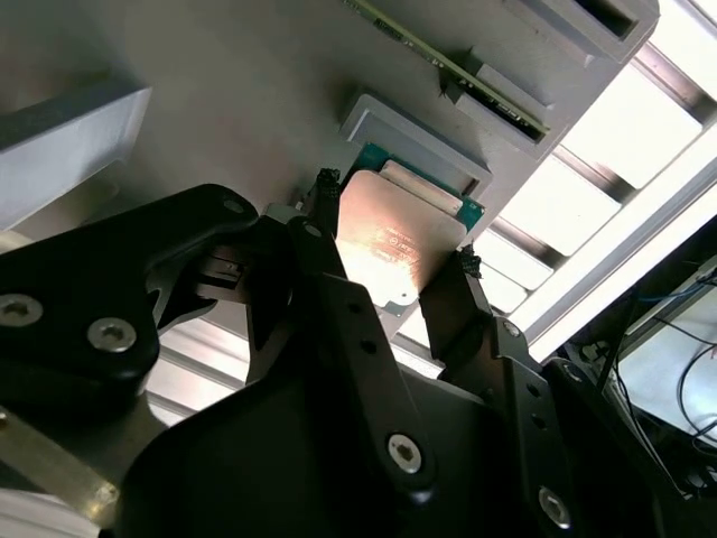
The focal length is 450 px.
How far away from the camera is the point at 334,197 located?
5.22 inches

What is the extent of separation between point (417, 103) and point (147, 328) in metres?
0.129

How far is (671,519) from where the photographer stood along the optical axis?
0.076 m

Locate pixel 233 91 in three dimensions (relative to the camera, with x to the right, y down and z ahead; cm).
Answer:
(-4.5, -6.5, 16.3)

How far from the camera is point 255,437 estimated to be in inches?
2.50

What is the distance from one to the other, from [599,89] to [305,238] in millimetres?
125

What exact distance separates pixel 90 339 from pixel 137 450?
17 mm

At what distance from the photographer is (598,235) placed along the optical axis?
19.8cm

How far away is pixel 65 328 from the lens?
6.2cm

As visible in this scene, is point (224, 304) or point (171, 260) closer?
point (171, 260)

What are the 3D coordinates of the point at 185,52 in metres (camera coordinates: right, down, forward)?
(-0.061, -0.076, 0.156)

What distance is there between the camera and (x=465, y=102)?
0.139m

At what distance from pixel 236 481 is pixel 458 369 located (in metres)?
0.077

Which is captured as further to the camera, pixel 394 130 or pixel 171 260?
pixel 394 130

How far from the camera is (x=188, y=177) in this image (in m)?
0.182

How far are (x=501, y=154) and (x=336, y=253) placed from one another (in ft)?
0.318

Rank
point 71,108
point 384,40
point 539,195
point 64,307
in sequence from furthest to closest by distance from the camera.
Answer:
point 539,195 → point 384,40 → point 71,108 → point 64,307

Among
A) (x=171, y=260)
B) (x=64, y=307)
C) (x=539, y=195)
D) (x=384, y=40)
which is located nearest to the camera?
(x=64, y=307)

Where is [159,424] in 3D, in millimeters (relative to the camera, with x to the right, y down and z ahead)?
(-29, 24, 66)

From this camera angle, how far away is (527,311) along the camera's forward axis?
22.2 centimetres

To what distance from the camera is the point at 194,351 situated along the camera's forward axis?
0.245 m

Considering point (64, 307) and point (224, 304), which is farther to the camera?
point (224, 304)

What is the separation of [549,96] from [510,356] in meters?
0.104
